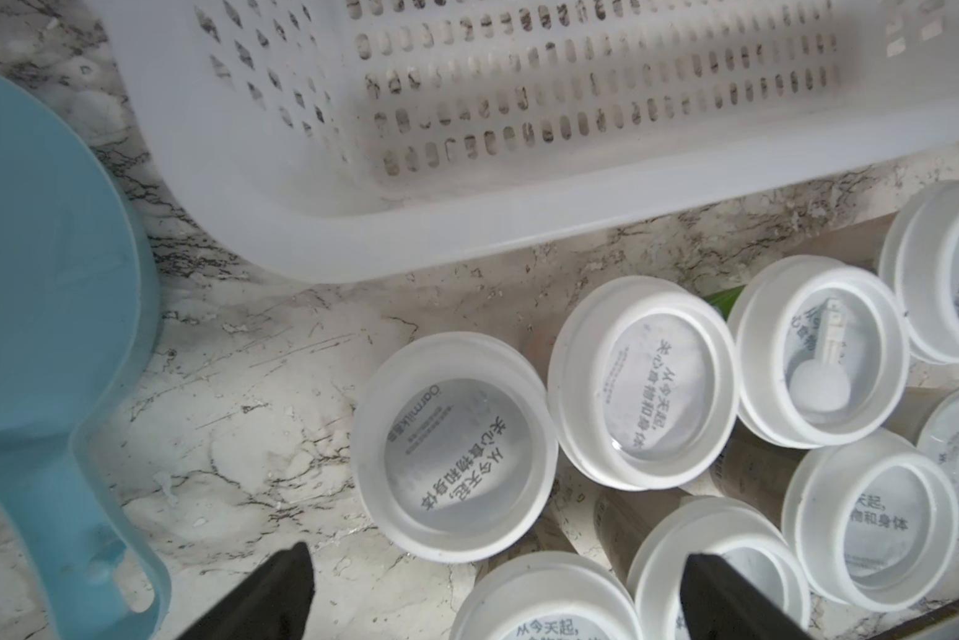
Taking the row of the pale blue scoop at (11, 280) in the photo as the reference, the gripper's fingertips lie below it.
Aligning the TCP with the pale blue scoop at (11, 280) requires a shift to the left.
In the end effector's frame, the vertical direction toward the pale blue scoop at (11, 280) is up.
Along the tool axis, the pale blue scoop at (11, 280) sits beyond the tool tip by 98 millimeters.
